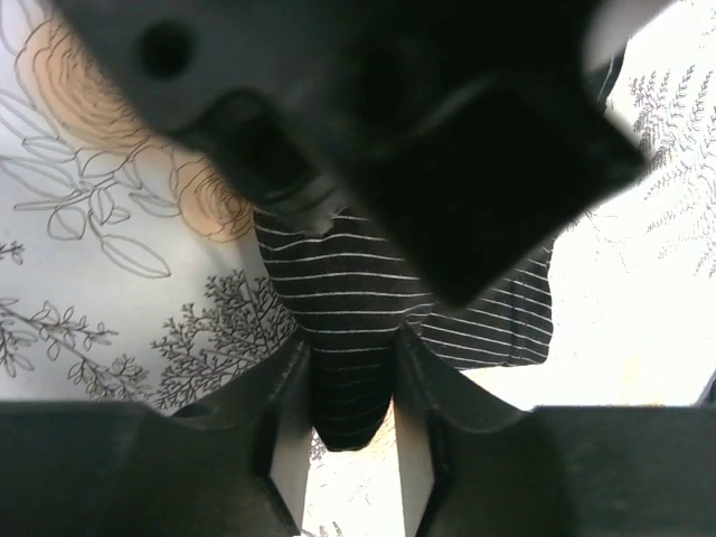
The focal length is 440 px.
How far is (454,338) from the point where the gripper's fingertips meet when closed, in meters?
0.039

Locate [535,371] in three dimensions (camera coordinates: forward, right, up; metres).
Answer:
(0.219, 0.089, -0.049)

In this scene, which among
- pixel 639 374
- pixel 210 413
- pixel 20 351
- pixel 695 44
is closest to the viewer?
pixel 210 413

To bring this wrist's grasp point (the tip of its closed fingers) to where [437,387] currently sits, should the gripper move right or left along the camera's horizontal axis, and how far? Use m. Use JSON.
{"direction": "right", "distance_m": 0.017}

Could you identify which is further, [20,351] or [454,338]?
[454,338]

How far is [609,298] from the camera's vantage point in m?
0.235

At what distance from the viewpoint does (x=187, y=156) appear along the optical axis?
0.418 ft

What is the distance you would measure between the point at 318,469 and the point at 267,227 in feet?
0.341

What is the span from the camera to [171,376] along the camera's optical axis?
0.456 ft

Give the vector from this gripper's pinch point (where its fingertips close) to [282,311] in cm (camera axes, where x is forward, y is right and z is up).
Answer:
(0.2, -2.5, 0.6)

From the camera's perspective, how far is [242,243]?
0.140 m

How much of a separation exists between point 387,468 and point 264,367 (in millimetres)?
115

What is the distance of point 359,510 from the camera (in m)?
0.187

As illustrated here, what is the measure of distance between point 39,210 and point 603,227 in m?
0.233

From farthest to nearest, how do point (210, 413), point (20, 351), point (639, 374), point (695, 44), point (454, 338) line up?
point (639, 374)
point (695, 44)
point (454, 338)
point (20, 351)
point (210, 413)

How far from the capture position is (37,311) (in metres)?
0.119

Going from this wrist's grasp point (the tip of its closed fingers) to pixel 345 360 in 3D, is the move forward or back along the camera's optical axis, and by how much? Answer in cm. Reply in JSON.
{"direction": "back", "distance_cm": 2.7}

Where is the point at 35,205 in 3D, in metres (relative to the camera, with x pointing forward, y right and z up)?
(0.114, -0.084, 0.018)

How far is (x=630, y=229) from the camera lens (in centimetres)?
23.1

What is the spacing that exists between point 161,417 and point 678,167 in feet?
0.941

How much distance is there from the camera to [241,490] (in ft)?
0.189

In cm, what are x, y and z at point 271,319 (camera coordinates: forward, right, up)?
(15.0, -3.0, -1.6)

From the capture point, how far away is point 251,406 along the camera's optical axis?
0.076 meters

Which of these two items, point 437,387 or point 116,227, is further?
point 116,227

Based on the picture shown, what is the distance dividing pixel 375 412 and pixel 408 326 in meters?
0.027

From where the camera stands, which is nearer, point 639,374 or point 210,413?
point 210,413

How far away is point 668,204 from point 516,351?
14.5 cm
